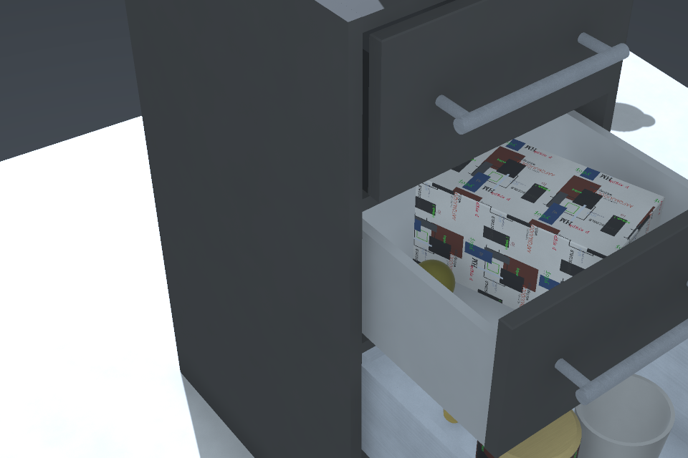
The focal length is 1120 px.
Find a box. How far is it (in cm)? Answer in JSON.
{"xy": [526, 220], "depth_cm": 80.5}
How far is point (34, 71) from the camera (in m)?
3.310
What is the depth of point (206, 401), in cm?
117.1
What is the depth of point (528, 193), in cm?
83.0
